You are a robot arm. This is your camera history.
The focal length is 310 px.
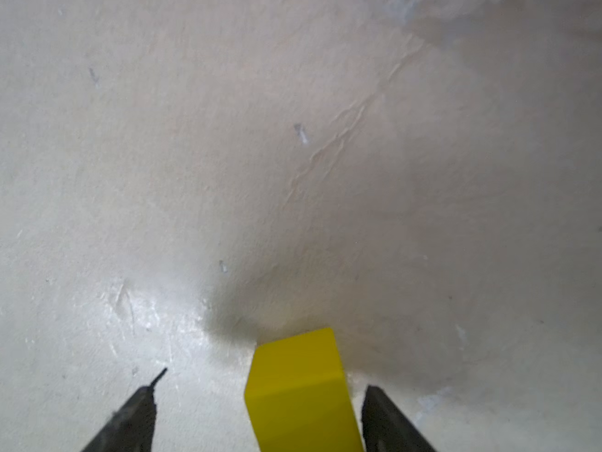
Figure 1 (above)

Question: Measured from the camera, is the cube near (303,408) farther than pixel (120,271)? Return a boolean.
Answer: false

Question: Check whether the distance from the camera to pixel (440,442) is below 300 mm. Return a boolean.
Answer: true

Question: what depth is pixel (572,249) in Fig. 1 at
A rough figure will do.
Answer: 116 mm

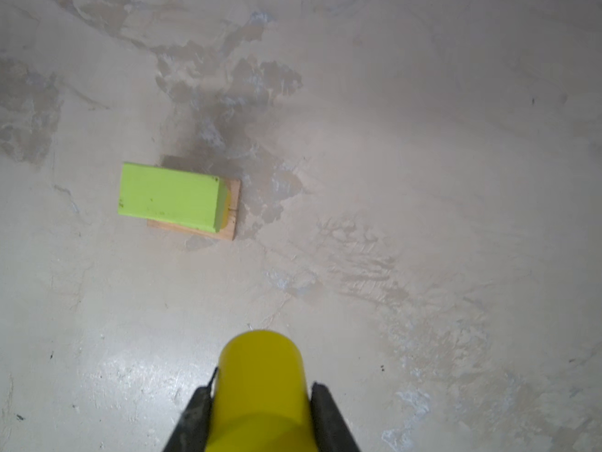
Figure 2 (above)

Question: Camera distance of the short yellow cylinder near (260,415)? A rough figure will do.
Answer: 76 mm

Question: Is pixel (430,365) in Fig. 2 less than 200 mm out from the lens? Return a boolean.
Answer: false

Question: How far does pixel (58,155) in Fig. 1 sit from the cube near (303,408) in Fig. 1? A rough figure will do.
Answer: 120 mm

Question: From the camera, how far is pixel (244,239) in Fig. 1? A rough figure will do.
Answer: 114 mm

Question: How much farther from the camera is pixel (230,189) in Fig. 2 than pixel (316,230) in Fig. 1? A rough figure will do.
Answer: 143 mm

